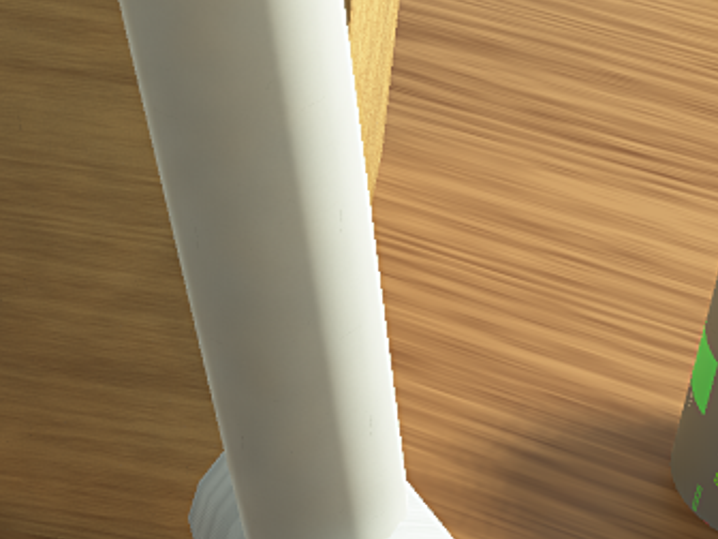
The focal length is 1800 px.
* **measured depth of the surface at x=127, y=317:** 22.1 inches
* **further back: the surface at x=353, y=257 or the surface at x=144, y=392:** The surface at x=144, y=392
* **Euclidean the surface at x=127, y=317–the surface at x=144, y=392:** 1.2 inches
* **range to the surface at x=9, y=315:** 22.3 inches
* **the surface at x=355, y=309-to-surface at x=169, y=398 depth gap:** 6.8 inches
* **viewer distance to the surface at x=353, y=279:** 15.8 inches
